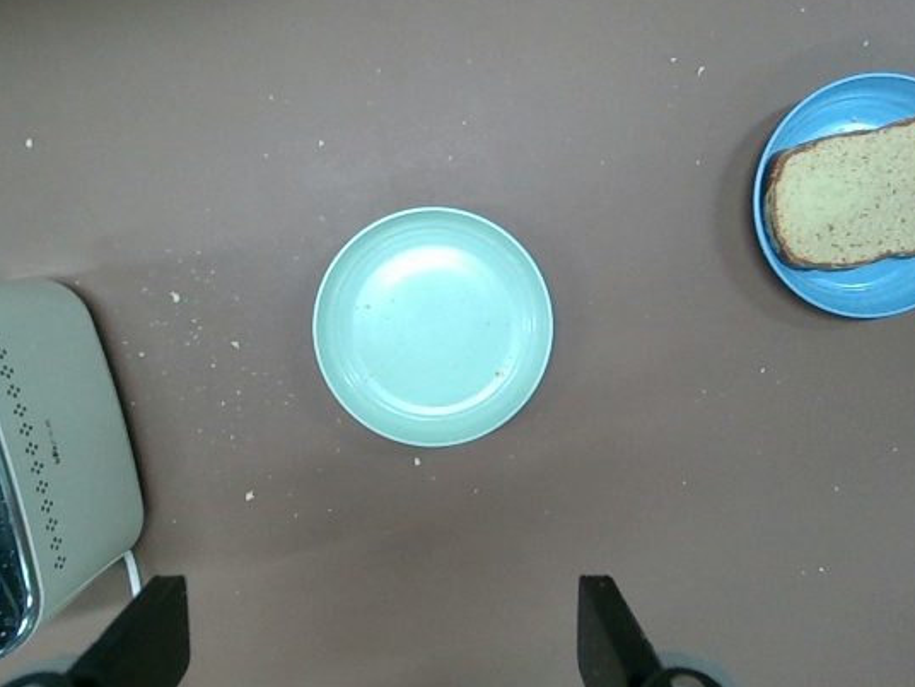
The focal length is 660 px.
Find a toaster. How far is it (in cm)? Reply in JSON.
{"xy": [9, 494], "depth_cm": 40.1}
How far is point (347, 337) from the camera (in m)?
0.558
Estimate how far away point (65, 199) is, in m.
0.555
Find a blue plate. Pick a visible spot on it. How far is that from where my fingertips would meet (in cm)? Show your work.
Where the fingertips would meet: at (385, 589), depth: about 16.4 cm
Blue plate: at (886, 287), depth: about 55.5 cm
Forward = object depth - fingertip depth = 55.5 - 16.4 = 39.1 cm
Right of the fingertips: about 39.9 cm
Down from the fingertips: about -10.5 cm
Straight-line distance = sqrt(forward^2 + right^2 + down^2) = sqrt(39.1^2 + 39.9^2 + (-10.5)^2) = 56.8 cm
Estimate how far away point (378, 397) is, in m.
0.563
